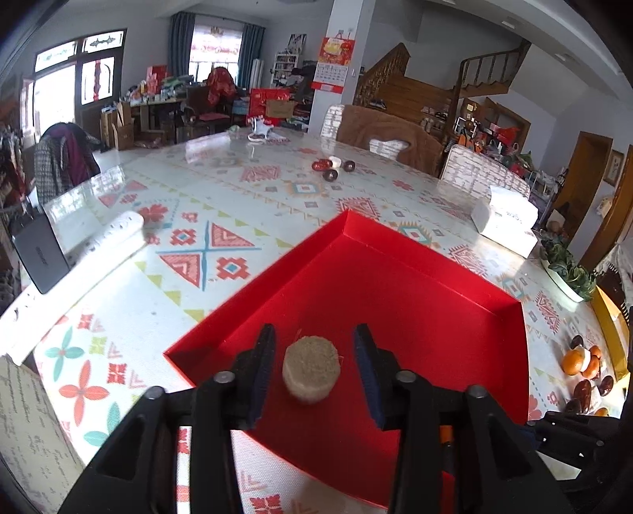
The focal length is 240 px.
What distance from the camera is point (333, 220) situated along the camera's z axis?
24.7 cm

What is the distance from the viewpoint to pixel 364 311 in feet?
0.67

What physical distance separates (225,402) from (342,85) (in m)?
2.73

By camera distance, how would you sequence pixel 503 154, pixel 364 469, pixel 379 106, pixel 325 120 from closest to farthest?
pixel 364 469
pixel 325 120
pixel 503 154
pixel 379 106

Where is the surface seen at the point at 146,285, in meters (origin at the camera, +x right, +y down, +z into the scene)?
(-0.154, 0.017, 0.182)

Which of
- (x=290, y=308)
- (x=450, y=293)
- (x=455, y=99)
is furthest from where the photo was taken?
(x=455, y=99)

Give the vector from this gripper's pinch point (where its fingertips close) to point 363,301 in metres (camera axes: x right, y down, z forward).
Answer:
(0.042, -0.004, 0.081)

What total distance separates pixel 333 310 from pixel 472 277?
15.7cm

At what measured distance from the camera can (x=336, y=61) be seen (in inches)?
72.15

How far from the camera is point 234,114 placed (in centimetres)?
292.3

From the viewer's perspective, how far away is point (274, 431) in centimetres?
11.9

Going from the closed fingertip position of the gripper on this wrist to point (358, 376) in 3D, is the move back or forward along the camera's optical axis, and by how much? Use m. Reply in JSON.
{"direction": "forward", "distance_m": 0.026}

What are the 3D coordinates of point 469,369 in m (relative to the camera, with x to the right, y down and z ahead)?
(0.135, 0.091, 0.169)

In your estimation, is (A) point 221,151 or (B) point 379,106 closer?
(A) point 221,151

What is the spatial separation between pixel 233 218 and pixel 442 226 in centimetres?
33.2

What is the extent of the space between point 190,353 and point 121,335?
0.250ft

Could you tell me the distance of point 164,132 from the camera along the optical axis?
2682mm

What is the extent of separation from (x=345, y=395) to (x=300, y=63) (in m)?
6.91

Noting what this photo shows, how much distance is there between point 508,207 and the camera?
363 millimetres

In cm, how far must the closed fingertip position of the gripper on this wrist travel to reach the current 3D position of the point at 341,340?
5.6

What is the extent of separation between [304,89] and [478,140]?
6.925ft

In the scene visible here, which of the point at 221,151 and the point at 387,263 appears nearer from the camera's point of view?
the point at 387,263

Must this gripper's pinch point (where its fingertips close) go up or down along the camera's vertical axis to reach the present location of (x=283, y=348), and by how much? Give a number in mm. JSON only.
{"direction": "down", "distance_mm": 23}

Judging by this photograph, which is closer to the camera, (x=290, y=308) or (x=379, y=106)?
(x=290, y=308)

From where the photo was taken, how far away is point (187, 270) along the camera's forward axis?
0.21 meters

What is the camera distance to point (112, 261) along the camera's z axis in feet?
0.59

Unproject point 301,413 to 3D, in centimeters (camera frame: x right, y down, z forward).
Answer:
(-0.9, 9.1, 13.0)
